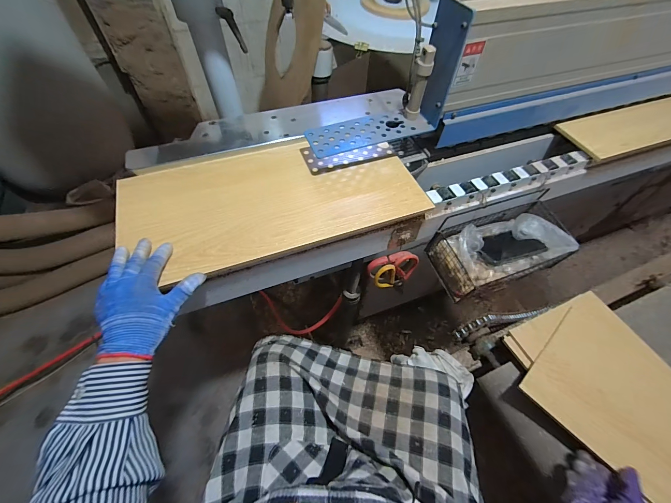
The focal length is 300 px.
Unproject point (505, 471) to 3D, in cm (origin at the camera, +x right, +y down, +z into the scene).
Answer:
(62.1, 80.5, 109.6)

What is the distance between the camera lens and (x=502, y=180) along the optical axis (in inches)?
22.54

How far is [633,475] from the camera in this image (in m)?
0.44

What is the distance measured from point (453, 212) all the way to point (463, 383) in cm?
38.7

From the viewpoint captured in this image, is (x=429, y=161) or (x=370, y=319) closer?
(x=429, y=161)

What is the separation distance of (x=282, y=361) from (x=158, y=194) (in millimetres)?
376

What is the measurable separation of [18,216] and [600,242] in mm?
2865

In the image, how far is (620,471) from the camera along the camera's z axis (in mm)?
452

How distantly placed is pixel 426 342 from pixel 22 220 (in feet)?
5.89

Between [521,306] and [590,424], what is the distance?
1.09 metres

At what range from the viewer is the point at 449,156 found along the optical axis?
61.2cm

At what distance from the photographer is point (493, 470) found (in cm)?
112.2

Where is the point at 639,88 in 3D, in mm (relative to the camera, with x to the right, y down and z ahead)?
(765, -410, 754)

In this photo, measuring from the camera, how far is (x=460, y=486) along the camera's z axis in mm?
470

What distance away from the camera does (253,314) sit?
1.41 meters

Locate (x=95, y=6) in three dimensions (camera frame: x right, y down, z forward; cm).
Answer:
(-105.7, -107.5, 131.5)

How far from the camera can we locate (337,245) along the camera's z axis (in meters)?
0.53

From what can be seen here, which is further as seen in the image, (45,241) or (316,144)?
(45,241)

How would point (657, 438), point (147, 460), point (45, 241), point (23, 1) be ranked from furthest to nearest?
point (45, 241), point (23, 1), point (657, 438), point (147, 460)

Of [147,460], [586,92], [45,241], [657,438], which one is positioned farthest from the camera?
[45,241]

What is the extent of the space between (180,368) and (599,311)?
1437 millimetres

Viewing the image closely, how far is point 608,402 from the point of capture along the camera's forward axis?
526mm

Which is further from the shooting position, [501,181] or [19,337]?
[19,337]
